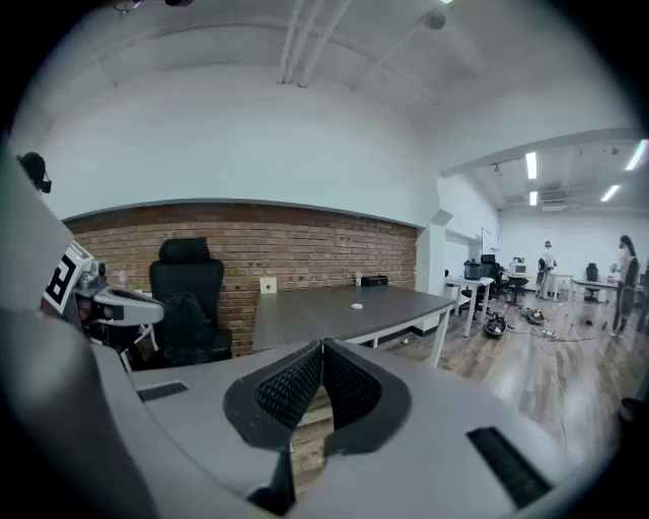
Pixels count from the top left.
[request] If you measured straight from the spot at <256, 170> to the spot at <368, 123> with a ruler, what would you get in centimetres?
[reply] Approximately 143 cm
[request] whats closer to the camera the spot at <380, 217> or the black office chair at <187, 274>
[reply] The black office chair at <187, 274>
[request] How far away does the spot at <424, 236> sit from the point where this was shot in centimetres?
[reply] Approximately 176 cm
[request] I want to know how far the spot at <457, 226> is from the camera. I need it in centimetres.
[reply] Approximately 205 cm
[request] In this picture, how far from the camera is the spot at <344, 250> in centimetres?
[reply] Approximately 143 cm
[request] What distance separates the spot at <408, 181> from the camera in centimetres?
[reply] Approximately 159 cm
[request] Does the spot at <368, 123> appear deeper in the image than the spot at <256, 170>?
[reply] Yes
